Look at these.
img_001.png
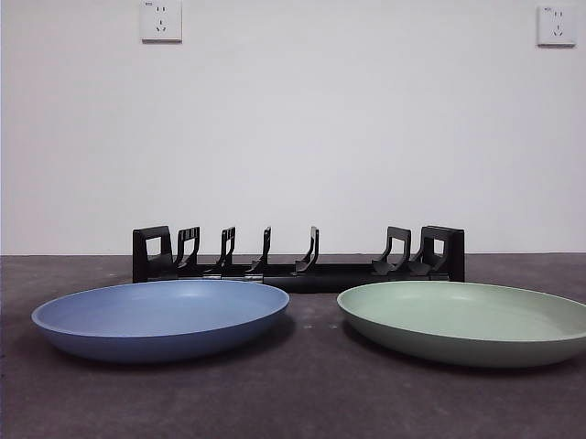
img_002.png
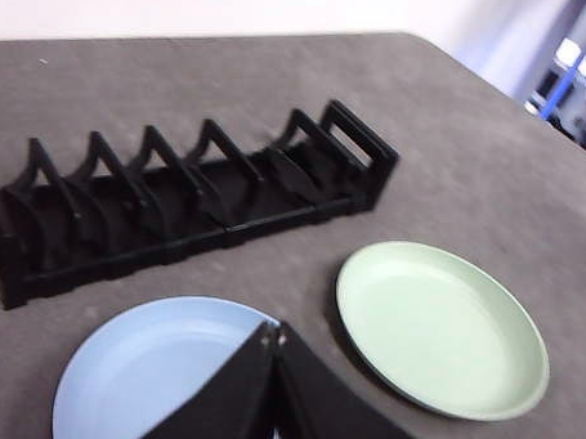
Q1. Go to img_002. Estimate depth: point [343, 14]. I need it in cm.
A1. Point [343, 14] sits about 105.2 cm away.

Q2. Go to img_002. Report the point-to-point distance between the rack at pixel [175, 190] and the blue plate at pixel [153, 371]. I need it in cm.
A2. 18.1 cm or so.

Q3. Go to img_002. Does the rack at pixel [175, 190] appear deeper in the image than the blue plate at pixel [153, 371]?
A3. yes

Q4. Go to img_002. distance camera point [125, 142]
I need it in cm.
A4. Close to 63.9 cm.

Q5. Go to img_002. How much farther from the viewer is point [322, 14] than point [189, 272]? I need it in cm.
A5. Something like 49.9 cm.

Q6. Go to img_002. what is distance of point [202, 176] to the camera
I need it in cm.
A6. It's about 58.7 cm away.

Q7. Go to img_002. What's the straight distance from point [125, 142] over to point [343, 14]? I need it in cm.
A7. Around 56.9 cm.

